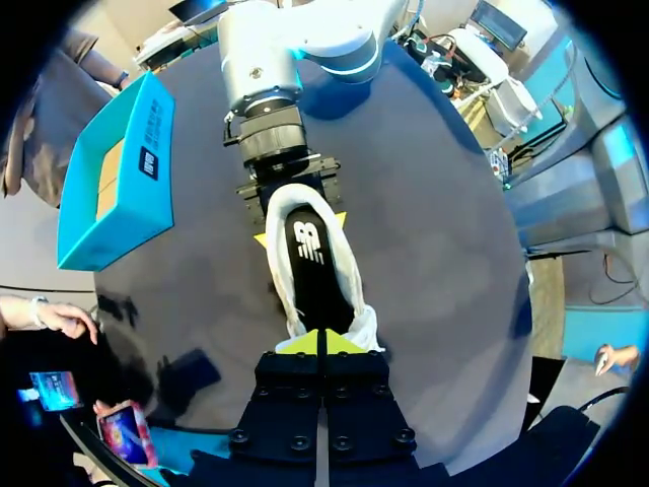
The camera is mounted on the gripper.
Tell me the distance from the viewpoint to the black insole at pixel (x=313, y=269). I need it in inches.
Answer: That's 10.8 in.
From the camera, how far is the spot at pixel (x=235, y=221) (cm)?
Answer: It's 31.6 cm away.
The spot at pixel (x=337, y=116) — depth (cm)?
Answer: Maybe 34.3 cm.
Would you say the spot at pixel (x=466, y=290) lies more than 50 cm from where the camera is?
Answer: No
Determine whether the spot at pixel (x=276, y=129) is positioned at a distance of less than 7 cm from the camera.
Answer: No
